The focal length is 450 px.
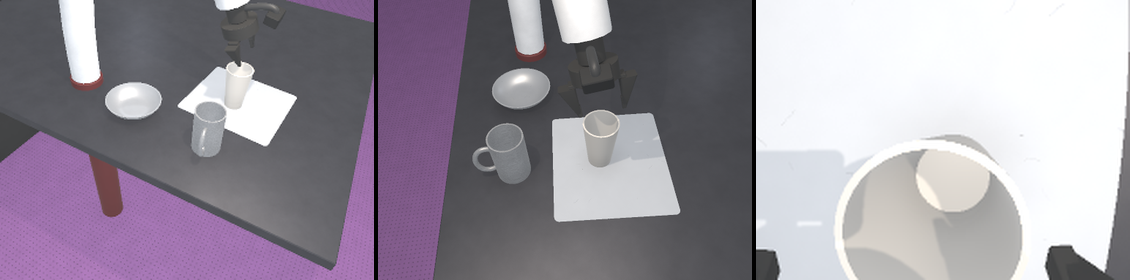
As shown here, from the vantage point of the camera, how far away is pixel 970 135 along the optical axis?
25.7cm

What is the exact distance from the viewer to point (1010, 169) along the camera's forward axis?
257 millimetres

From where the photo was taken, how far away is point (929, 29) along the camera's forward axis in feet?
0.83

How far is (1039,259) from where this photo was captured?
0.861 ft

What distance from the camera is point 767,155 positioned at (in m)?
0.27

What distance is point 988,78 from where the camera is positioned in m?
0.25

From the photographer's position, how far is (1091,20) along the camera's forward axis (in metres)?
0.24

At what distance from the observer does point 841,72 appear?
0.26m
